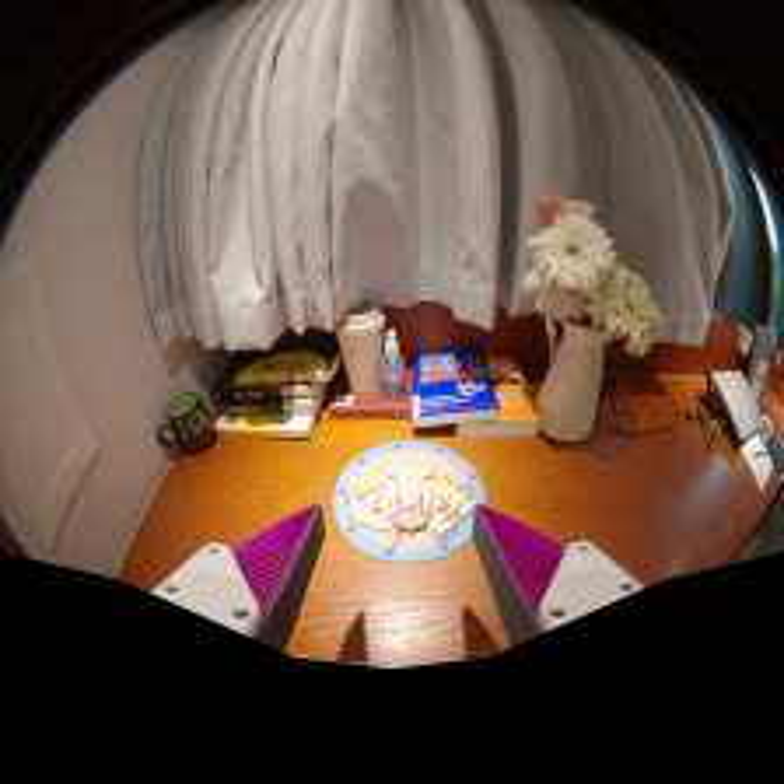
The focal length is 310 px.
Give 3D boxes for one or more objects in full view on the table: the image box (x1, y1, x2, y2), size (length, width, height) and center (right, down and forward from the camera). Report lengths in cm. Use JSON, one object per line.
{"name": "round blue placemat", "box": [332, 441, 486, 564], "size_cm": [20.9, 20.6, 4.1], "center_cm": [2.1, 13.6, 41.8]}

